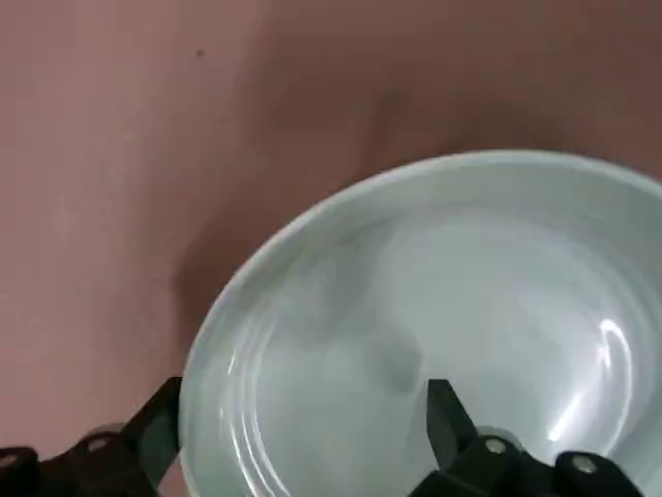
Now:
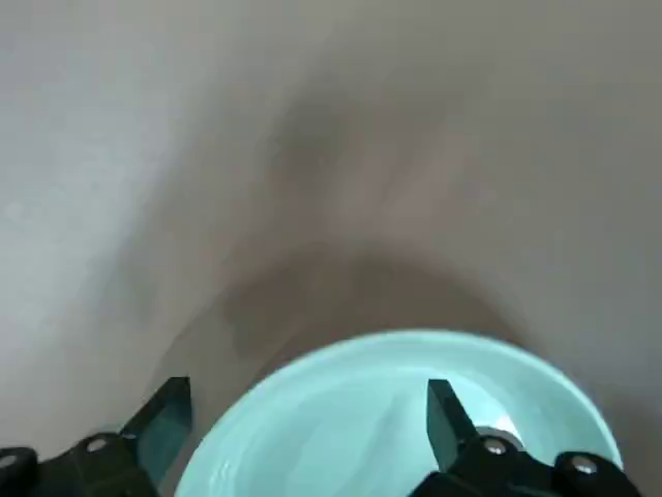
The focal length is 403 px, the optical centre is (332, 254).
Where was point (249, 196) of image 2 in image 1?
out of view
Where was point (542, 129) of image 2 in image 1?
out of view
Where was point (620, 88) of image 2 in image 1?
out of view
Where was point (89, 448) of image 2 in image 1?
on the gripper
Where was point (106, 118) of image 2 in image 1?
out of view
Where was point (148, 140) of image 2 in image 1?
out of view
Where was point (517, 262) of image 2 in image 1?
out of view
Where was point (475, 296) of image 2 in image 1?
out of view
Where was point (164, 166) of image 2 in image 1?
out of view
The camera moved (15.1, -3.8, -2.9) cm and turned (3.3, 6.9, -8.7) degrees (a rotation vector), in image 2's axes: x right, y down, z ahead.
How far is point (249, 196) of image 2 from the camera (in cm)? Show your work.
Match in image 1: out of view, so can't triangulate
Estimated depth ≈ 16.7 cm
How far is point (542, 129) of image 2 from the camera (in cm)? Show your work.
Match in image 1: out of view, so can't triangulate
Estimated depth ≈ 16.9 cm
